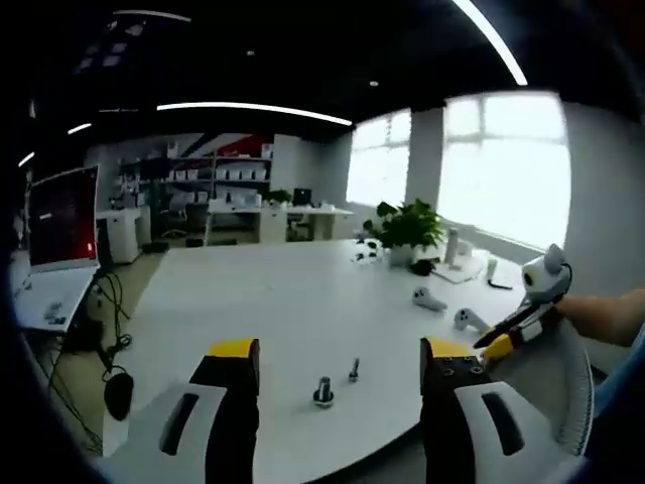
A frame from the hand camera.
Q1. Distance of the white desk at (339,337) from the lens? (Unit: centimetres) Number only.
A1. 50.0

